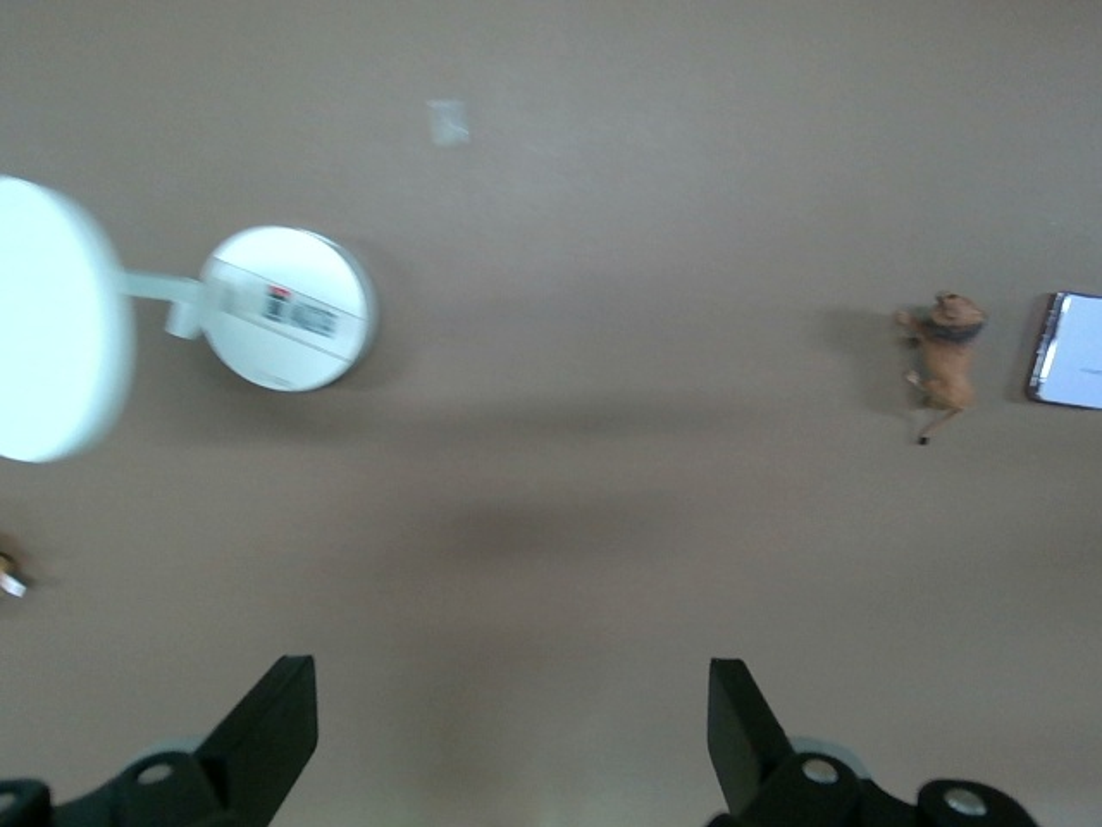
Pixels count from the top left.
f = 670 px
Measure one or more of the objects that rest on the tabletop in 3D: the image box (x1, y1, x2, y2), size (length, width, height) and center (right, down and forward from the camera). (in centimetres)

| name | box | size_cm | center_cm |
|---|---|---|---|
| brown lion figurine | [895, 293, 987, 445] | [11.1, 4.5, 6.4] | [29.2, -3.6, 50.1] |

